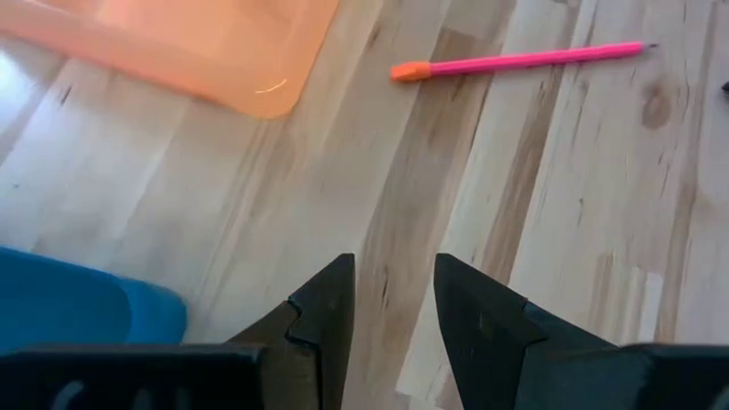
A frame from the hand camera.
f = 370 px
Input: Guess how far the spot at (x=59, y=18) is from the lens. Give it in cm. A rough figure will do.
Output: About 24 cm.
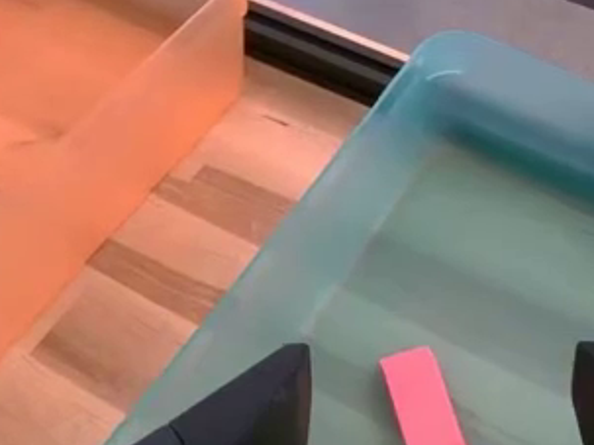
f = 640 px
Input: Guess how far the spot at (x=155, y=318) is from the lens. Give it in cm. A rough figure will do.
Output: About 28 cm.
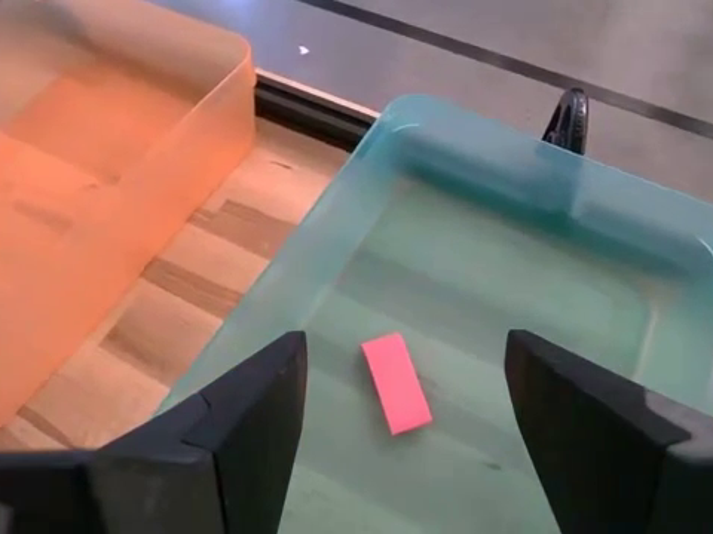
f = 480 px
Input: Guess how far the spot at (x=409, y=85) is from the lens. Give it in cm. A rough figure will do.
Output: About 160 cm.
